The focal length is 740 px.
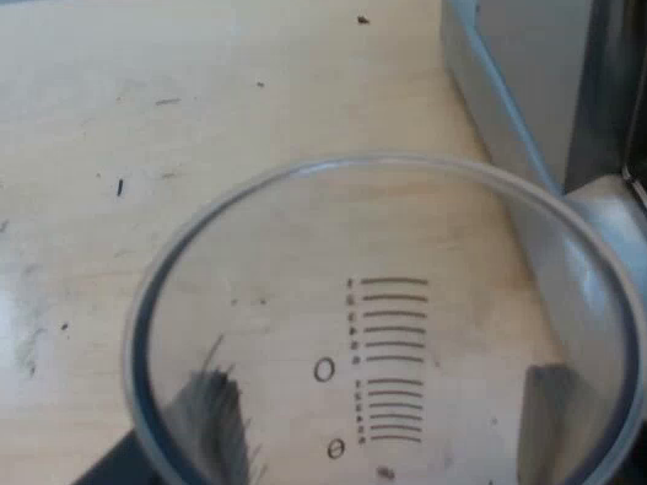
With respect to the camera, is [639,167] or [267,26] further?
[267,26]

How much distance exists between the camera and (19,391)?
273mm

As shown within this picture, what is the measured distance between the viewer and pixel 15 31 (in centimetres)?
46.6

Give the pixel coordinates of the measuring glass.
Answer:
[386,354]

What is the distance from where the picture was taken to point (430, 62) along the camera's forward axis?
399mm

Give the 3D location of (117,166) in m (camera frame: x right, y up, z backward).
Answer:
(-0.097, 0.036, -0.360)

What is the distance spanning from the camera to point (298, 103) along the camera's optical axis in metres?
0.384

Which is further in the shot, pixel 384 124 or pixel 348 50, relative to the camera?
pixel 348 50

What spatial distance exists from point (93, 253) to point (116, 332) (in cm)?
4.7

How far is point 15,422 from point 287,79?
8.72 inches

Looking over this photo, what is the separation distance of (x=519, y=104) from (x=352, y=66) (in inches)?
5.78

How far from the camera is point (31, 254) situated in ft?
1.059

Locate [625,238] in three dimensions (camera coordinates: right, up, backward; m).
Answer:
(0.091, 0.001, -0.222)

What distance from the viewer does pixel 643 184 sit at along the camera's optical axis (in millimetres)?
234

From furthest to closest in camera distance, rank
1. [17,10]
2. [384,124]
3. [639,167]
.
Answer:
[17,10] > [384,124] > [639,167]

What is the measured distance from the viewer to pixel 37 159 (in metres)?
0.371

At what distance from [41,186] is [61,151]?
0.084 feet

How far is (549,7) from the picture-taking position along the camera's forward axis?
0.774 ft
